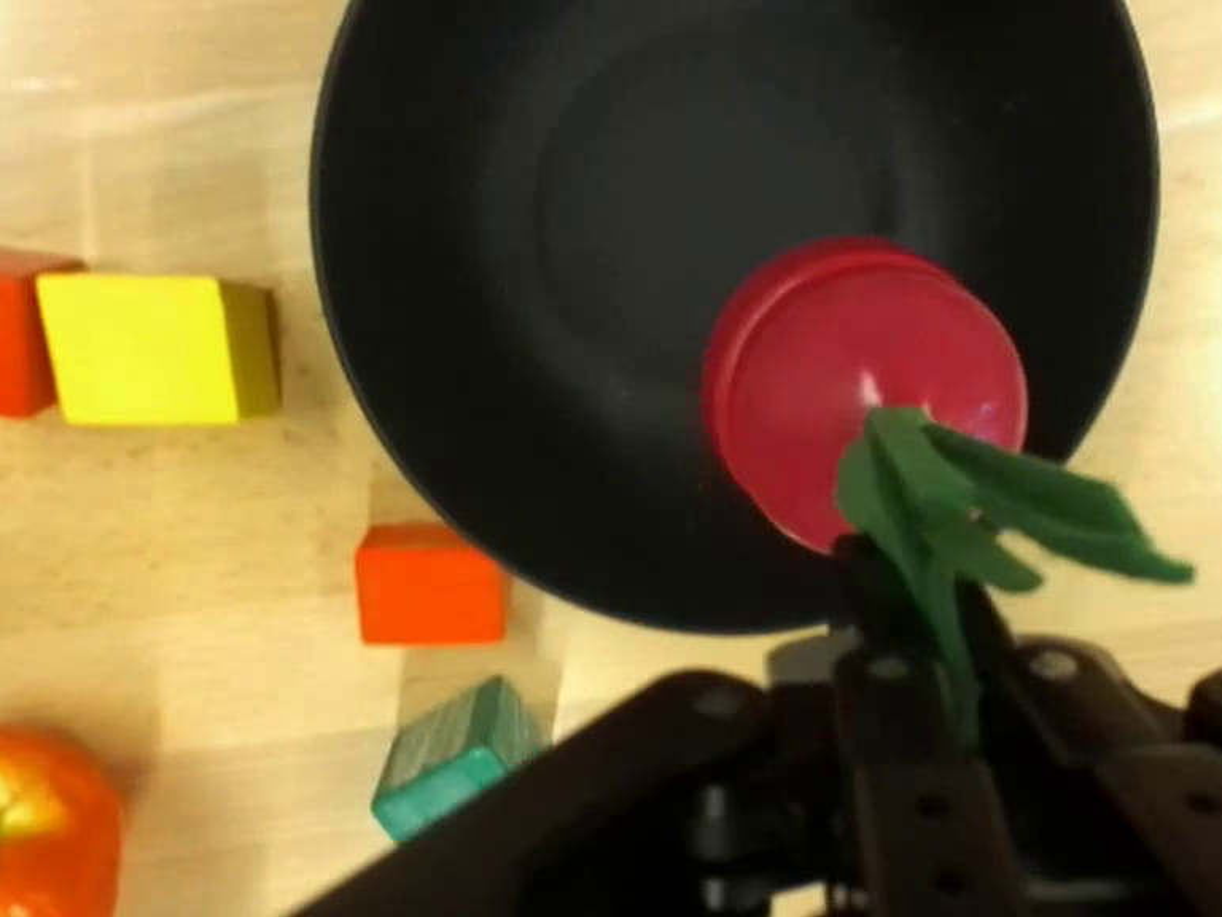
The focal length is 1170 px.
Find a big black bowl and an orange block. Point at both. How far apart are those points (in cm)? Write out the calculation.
Big black bowl: pixel (587, 153), depth ≈ 28.3 cm
Orange block: pixel (431, 583), depth ≈ 30.5 cm
Offset in the image plane ≈ 11.3 cm
Depth offset = 30.5 − 28.3 = 2.2 cm
Distance = √(offset in the image plane² + depth offset²) = √(11.3² + 2.2²) = 11.5 cm
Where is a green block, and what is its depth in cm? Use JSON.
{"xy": [474, 737], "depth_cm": 30.5}
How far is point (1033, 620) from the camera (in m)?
0.346
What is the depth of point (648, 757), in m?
0.109
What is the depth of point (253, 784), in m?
0.346
